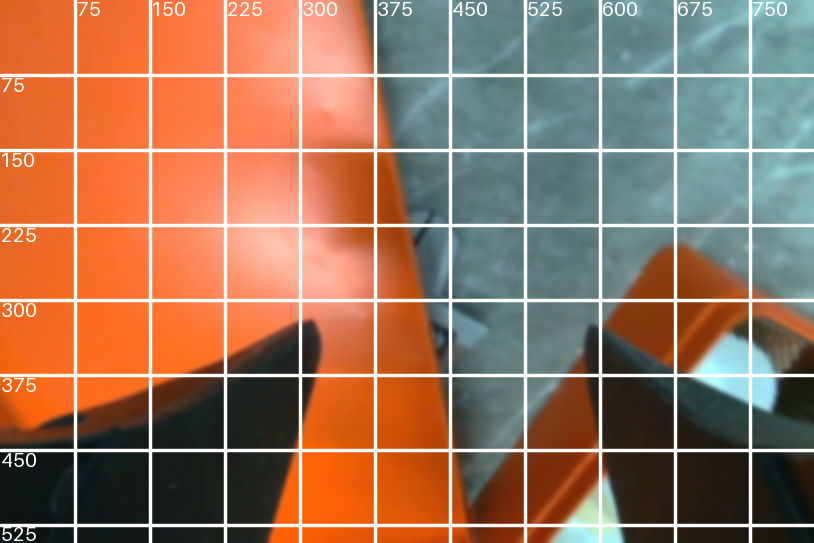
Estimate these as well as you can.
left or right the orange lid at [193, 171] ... Left
